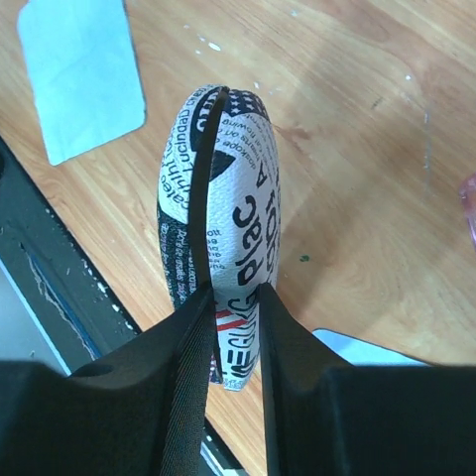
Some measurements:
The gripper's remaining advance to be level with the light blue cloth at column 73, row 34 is 24.7 centimeters.
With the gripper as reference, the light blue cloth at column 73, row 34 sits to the left.
